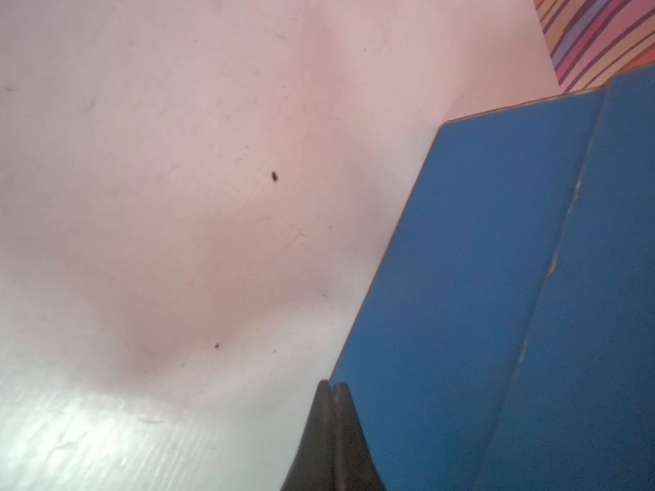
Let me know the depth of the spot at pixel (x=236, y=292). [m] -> 0.116 metres
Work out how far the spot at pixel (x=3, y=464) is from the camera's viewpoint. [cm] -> 8.3 centimetres
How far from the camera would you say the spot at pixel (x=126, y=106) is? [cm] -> 8.7 centimetres
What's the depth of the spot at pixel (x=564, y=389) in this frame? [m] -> 0.079 metres
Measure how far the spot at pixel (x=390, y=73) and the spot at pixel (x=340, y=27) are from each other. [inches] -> 1.4 inches
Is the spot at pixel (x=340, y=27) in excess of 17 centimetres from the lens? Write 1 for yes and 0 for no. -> 0
